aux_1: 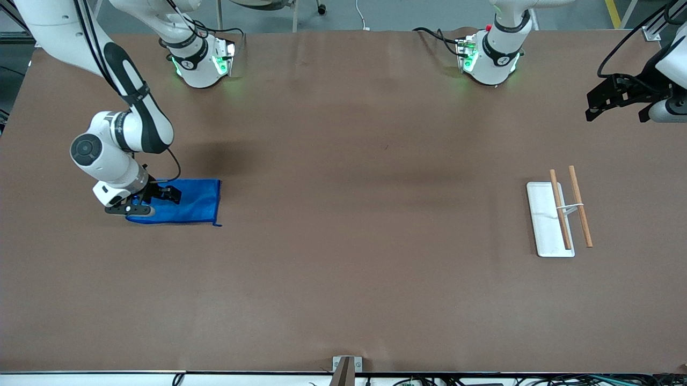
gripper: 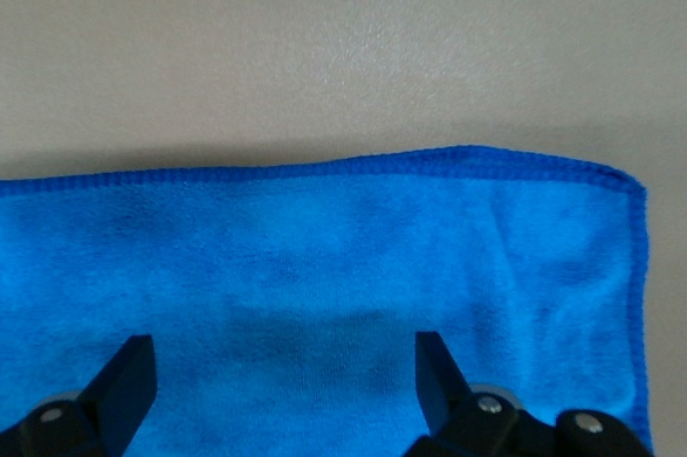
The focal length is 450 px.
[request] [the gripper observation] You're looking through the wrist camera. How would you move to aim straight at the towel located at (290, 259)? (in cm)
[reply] Right 0.2 centimetres, up 2.9 centimetres
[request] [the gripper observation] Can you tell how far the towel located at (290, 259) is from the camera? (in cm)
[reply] Roughly 16.8 centimetres
